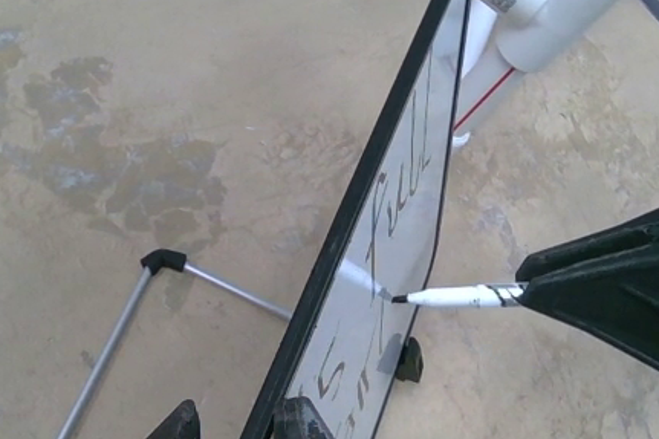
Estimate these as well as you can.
Query: To slide the thin metal leg seen at <246, 295> away from the marker seen at <476, 295>, which way do I push it, left or right, from the camera's view?
Result: left
Query: If the thin metal leg seen at <246, 295> had been mistakenly moved to exactly where the marker seen at <476, 295> is, which way would it need to go back in the image, left or right?
Result: left
